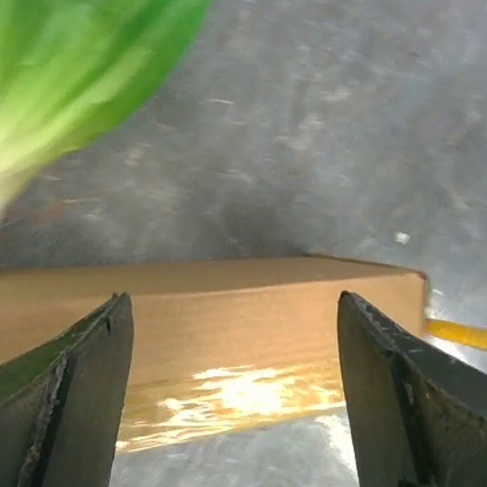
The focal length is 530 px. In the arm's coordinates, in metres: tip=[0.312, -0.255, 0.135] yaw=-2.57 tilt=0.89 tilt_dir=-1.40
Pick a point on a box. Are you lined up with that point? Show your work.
Box: pixel (235, 351)
Going straight down, the gripper lands at: (182, 287)
Offset right in the image ≈ 0.017 m
Offset up in the image ≈ -0.024 m
Image right, in the arm's axes = (cos(yaw), sin(yaw)) = (cos(-2.57), sin(-2.57)) = (-0.841, -0.541)
Image up, in the arm's axes = (-sin(yaw), cos(yaw)) = (0.541, -0.841)
Move = offset right × image right + offset up × image up = 0.017 × (-0.841, -0.541) + (-0.024) × (0.541, -0.841) = (-0.027, 0.011) m
New position = tip + move = (0.312, -0.255) + (-0.027, 0.011) = (0.285, -0.244) m
Distance to move = √((-0.027)² + 0.011²) = 0.029 m
Lined up (within 0.02 m)? 0.029 ≥ 0.02, so no
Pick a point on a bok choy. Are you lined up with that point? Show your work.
Bok choy: pixel (48, 24)
Going straight down, the gripper lands at: (182, 287)
Offset right in the image ≈ -0.042 m
Offset up in the image ≈ 0.090 m
Image right, in the arm's axes = (cos(yaw), sin(yaw)) = (cos(-2.57), sin(-2.57)) = (-0.841, -0.541)
Image up, in the arm's axes = (-sin(yaw), cos(yaw)) = (0.541, -0.841)
Move = offset right × image right + offset up × image up = -0.042 × (-0.841, -0.541) + 0.090 × (0.541, -0.841) = (0.084, -0.053) m
New position = tip + move = (0.312, -0.255) + (0.084, -0.053) = (0.396, -0.308) m
Distance to move = √(0.084² + (-0.053)²) = 0.099 m
Lined up (within 0.02 m)? 0.099 ≥ 0.02, so no
